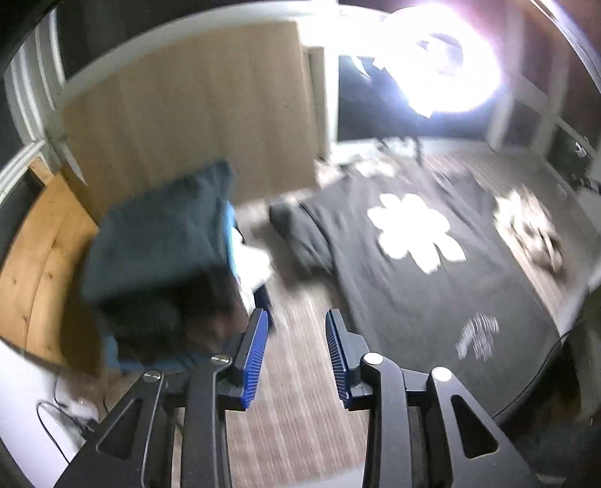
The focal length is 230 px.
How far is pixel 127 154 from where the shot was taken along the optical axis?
39.2 cm

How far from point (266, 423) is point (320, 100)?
0.715m

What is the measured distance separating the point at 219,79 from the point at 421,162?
0.623 metres

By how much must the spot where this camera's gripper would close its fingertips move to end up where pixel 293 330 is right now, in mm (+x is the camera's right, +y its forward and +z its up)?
(-7, 215, -86)

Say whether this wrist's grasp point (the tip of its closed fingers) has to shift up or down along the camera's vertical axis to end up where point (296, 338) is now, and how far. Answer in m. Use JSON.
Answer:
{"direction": "down", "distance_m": 0.096}

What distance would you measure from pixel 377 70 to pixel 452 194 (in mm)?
401

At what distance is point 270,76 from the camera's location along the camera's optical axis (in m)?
0.365

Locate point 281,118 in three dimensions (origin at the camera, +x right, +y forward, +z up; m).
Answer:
(-0.038, 0.453, 0.299)

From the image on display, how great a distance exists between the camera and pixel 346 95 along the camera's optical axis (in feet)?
1.707

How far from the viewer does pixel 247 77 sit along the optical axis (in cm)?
35.7

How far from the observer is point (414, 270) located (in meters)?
0.397

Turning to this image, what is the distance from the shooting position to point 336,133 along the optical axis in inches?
24.22

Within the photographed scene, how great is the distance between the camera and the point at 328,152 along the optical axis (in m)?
0.645

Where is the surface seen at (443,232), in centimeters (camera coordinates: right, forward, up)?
(33.1, 45.3, 4.7)

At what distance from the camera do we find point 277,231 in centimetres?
46.3

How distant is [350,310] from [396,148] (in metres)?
0.601

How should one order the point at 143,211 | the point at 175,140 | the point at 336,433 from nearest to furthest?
the point at 336,433 < the point at 143,211 < the point at 175,140

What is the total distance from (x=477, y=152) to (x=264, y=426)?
46.32 inches

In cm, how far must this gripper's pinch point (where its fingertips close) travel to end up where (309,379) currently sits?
22.5

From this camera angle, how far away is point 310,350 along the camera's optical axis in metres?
0.326

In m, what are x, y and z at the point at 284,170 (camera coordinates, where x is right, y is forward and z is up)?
(-0.034, 0.538, 0.201)

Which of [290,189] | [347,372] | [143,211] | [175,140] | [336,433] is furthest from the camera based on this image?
[290,189]

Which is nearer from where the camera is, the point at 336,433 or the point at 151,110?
the point at 336,433

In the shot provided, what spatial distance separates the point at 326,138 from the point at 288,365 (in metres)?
0.595

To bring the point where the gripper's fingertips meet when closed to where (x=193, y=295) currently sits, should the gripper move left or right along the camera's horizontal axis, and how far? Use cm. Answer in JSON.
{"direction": "left", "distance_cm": 13.6}

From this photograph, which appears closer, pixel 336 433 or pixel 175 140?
pixel 336 433

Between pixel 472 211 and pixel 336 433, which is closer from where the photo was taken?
pixel 336 433
